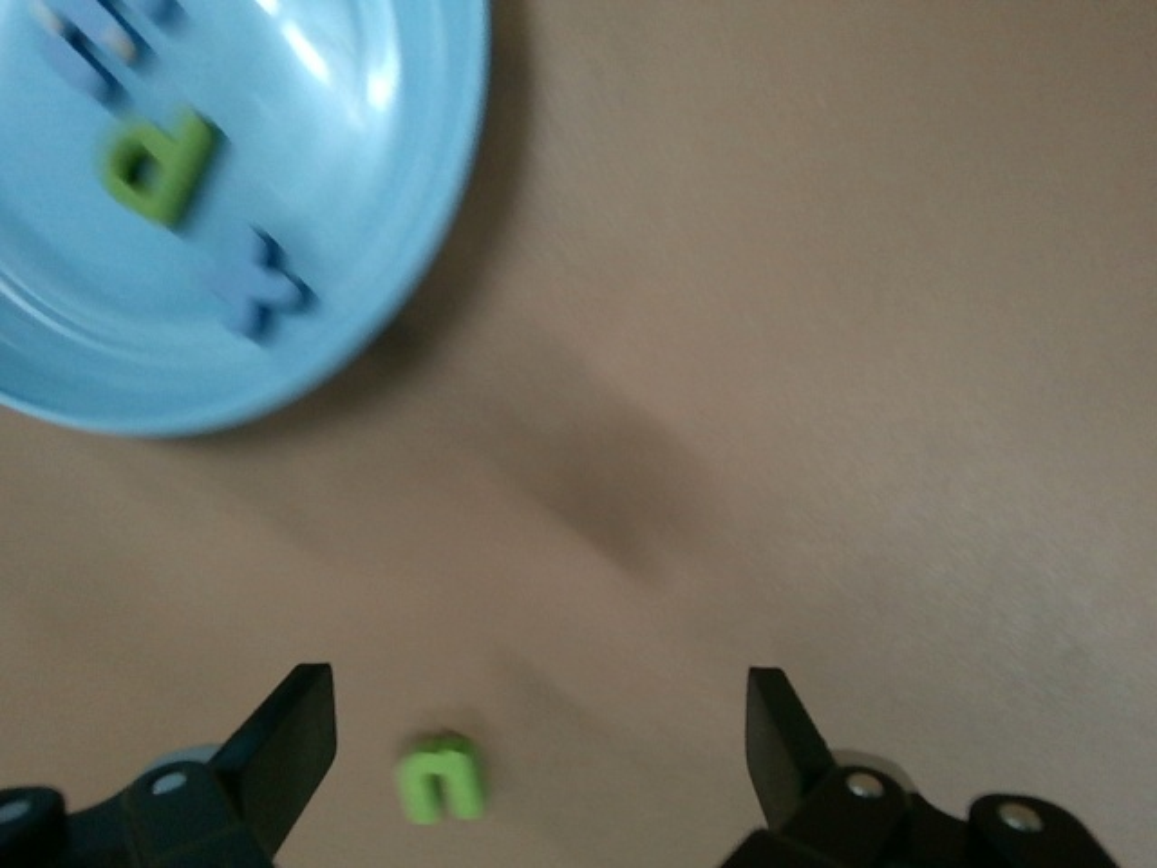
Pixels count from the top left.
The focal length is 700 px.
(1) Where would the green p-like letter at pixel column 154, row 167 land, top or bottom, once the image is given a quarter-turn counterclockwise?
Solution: bottom
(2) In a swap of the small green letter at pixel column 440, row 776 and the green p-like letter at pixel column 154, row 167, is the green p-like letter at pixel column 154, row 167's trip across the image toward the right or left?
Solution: right
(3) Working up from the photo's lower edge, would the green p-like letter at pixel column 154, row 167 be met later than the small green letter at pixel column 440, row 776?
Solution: yes
